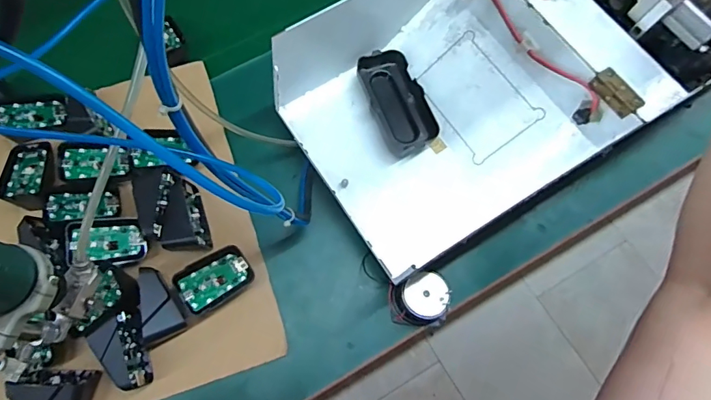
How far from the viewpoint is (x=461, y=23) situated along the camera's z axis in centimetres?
47.2

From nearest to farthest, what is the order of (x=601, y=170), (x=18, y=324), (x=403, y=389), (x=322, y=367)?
1. (x=18, y=324)
2. (x=322, y=367)
3. (x=601, y=170)
4. (x=403, y=389)

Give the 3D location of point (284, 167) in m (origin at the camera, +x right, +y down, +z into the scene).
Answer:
(-0.080, -0.036, 0.506)

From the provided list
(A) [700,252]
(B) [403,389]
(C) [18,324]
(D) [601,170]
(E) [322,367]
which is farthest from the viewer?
(B) [403,389]

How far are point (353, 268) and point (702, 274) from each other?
26.9 cm

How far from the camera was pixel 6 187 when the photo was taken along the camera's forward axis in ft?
1.345

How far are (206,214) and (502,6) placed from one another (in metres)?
0.340

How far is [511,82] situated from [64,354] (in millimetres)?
487

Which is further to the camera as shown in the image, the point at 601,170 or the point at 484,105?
the point at 601,170

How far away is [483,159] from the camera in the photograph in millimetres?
482

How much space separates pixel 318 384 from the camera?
1.420 feet

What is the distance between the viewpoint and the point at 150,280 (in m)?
0.404

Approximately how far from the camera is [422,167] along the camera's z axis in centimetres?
48.3

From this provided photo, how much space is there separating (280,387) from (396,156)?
24.9 cm

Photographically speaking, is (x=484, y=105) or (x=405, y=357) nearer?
(x=484, y=105)

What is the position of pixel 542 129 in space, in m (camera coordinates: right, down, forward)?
(0.167, -0.065, 0.453)

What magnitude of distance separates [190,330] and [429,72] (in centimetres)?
35.1

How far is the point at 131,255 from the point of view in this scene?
1.393ft

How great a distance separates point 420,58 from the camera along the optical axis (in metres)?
0.494

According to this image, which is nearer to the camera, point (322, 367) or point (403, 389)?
point (322, 367)

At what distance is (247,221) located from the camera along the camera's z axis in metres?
0.470

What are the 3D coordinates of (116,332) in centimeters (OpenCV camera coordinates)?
(-20.7, 11.5, 38.2)

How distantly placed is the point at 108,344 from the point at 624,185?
1.712ft
